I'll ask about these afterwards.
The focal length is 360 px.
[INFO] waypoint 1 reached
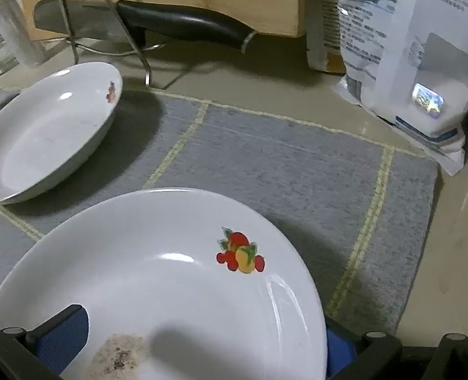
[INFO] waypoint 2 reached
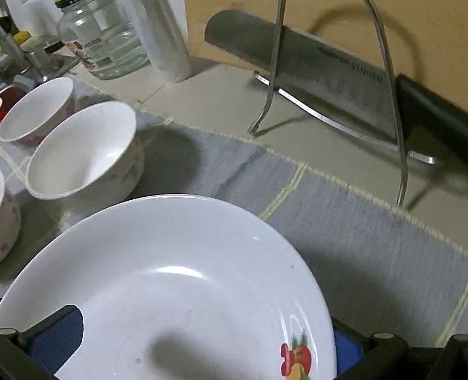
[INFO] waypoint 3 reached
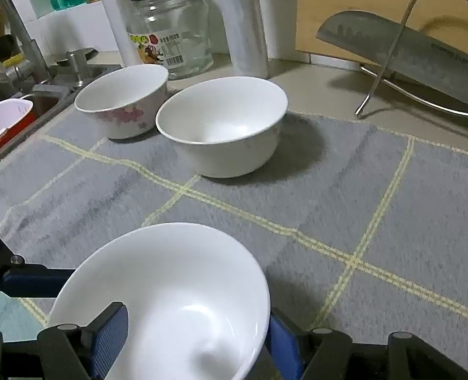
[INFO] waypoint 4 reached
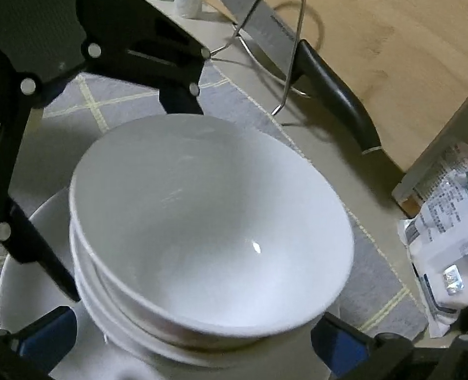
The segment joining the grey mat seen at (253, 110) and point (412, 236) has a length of 202 mm.
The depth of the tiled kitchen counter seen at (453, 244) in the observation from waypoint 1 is 173 mm.
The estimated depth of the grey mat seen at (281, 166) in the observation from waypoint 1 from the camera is 231 mm.
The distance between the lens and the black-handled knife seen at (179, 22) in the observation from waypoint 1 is 252 mm.
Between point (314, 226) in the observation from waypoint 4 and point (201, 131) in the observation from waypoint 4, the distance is 60 mm.
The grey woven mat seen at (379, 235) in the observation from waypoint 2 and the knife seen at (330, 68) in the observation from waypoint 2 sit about 112 mm from each other.
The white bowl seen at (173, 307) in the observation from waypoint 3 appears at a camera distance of 183 mm.
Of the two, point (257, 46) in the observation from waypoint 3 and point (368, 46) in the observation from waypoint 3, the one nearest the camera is point (368, 46) in the observation from waypoint 3.
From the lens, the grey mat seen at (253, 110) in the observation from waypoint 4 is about 379 mm away.
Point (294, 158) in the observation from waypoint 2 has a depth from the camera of 287 mm.
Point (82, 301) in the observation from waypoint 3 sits 162 mm from the camera.
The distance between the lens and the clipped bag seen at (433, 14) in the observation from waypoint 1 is 163 mm.
